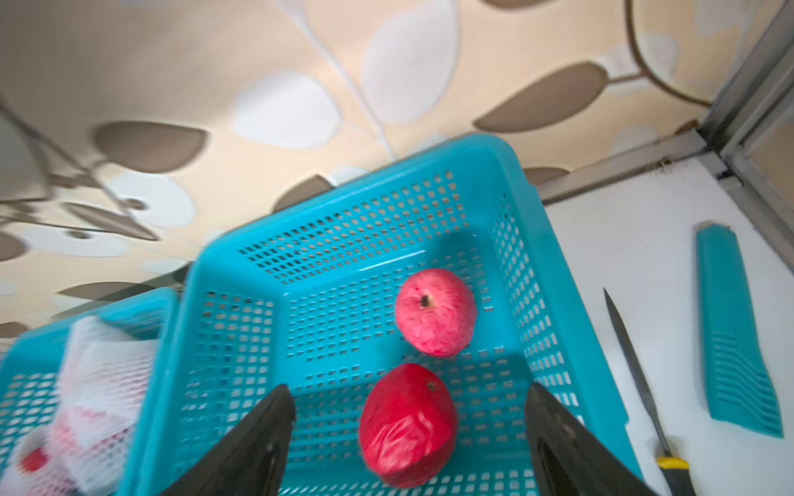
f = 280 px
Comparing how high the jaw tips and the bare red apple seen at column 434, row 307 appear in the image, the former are lower.
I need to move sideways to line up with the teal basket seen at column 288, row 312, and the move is 153 mm to the left.
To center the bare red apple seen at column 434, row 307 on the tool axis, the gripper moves 24 mm to the right and 51 mm down.
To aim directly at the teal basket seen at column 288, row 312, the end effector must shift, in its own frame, down.
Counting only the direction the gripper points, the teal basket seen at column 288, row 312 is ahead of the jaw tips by 224 mm.
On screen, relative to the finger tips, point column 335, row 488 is lower.
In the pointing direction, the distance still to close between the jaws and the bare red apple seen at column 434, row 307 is 112 mm.
